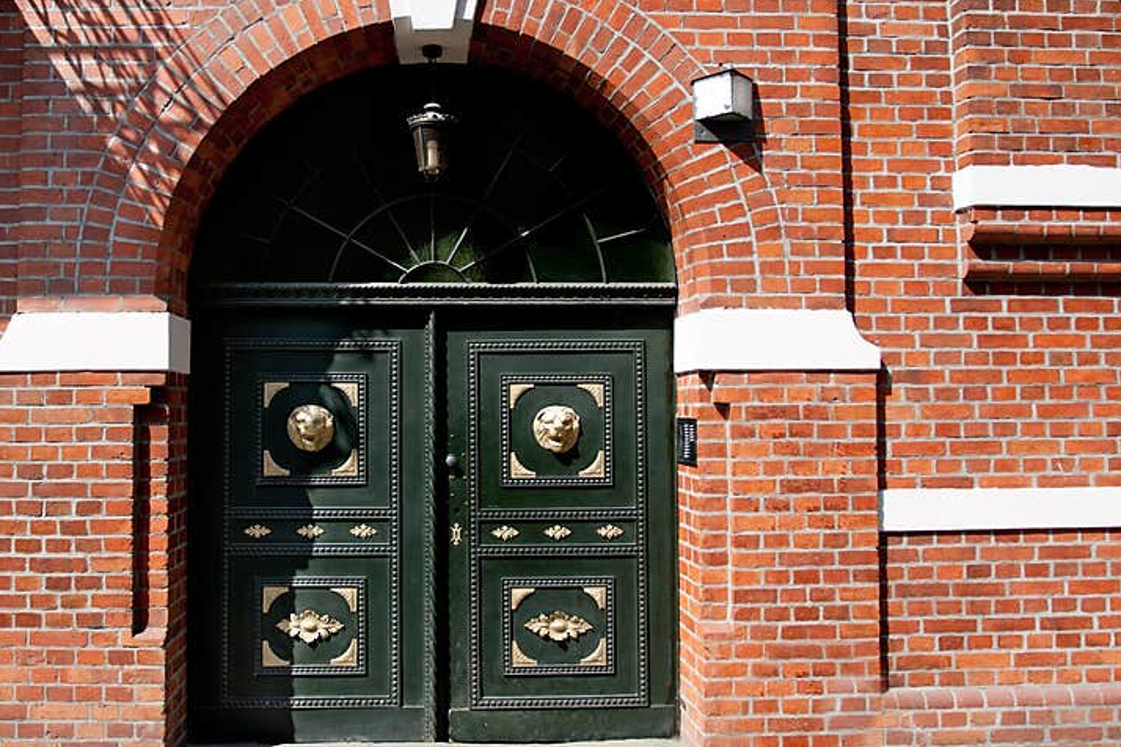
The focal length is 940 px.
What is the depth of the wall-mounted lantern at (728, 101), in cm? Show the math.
Edge pixels: (725, 68), (725, 143)
Physical span ~ 34.1 cm
Apparent span = 143 - 68 = 75 px
Depth = focal length * physical span / apparent span = 940 * 34.1 / 75 = 427.4 cm
